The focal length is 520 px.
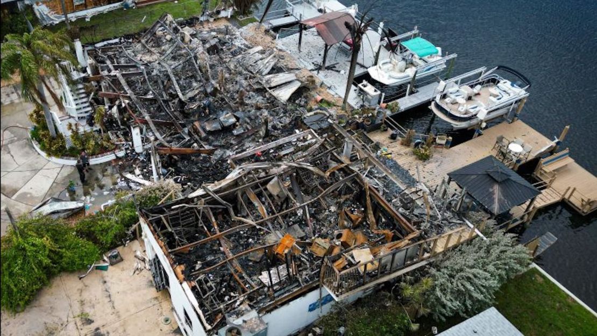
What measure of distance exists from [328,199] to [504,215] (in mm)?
8582

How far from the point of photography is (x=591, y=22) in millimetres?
41938

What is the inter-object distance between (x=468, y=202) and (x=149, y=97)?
1760cm

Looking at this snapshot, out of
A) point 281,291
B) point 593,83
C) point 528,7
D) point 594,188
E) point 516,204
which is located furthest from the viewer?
point 528,7

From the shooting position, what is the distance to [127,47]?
3378 centimetres

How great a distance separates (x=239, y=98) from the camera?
29578 mm

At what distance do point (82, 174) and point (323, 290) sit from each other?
13570 millimetres

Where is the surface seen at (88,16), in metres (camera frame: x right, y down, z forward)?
(-14.72, -10.63, 36.78)

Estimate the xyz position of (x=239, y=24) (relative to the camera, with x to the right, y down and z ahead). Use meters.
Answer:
(-4.28, -10.44, 38.16)

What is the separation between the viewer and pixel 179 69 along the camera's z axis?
31484 mm

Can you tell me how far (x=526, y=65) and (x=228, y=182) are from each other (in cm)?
2582

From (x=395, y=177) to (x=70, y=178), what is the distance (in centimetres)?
1557

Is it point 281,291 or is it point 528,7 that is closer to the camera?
point 281,291

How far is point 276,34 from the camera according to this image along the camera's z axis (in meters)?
37.4

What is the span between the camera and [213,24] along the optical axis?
1489 inches

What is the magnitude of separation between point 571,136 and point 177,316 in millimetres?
25918

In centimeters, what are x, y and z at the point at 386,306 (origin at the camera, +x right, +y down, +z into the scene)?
(342, 537, 2030)

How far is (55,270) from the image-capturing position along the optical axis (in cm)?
2119

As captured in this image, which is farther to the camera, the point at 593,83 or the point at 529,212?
the point at 593,83

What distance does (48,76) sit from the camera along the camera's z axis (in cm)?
2508

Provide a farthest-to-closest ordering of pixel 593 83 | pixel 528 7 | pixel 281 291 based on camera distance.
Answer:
pixel 528 7 > pixel 593 83 > pixel 281 291

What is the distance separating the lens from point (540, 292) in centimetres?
2284

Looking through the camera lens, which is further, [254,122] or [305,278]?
[254,122]
